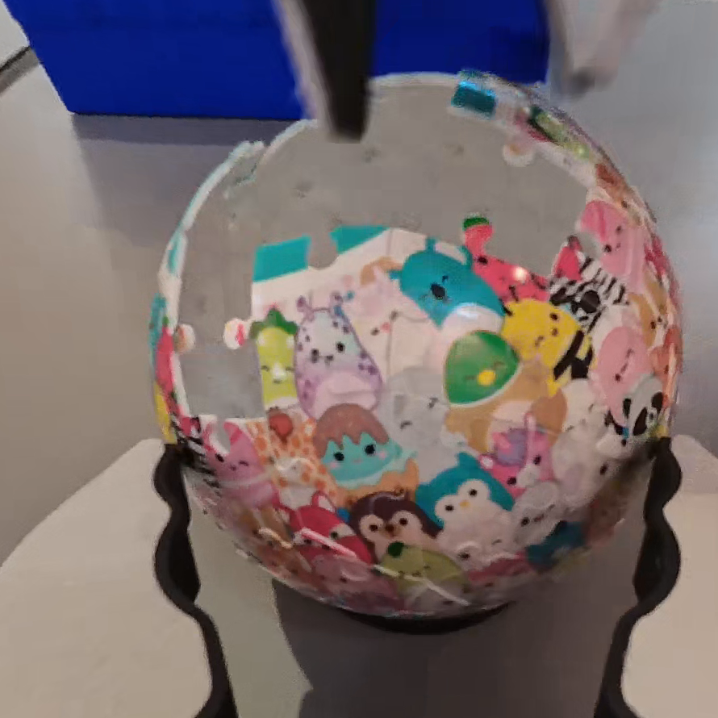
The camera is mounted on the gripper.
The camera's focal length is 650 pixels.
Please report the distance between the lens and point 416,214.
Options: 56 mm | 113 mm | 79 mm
113 mm

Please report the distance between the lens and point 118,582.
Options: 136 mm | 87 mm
87 mm

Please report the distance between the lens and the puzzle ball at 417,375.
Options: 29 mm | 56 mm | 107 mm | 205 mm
107 mm

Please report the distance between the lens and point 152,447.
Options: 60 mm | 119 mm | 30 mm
119 mm

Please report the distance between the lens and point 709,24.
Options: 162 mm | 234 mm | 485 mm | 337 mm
485 mm

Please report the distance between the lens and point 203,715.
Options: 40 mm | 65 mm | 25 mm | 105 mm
65 mm

